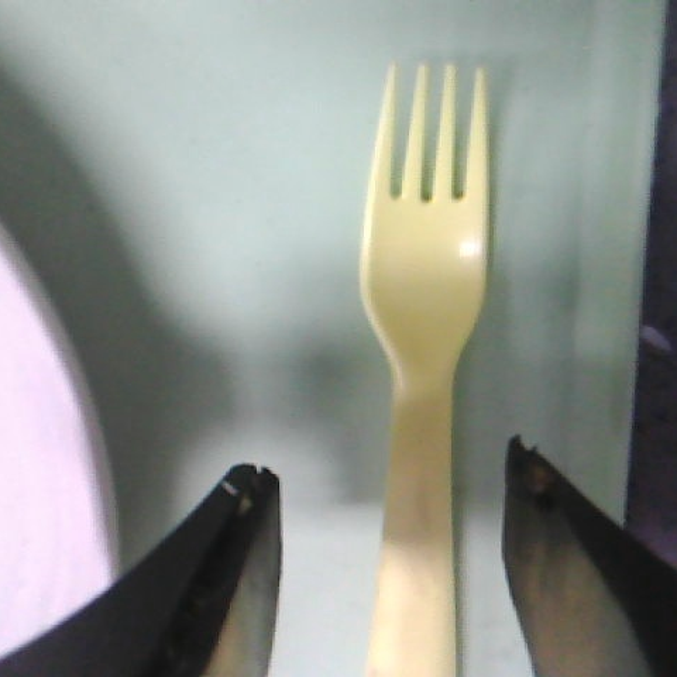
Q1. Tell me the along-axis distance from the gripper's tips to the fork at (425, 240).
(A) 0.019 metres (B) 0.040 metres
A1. (B)

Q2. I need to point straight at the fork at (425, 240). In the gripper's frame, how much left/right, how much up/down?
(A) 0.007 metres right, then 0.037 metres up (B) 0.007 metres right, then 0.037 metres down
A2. (A)

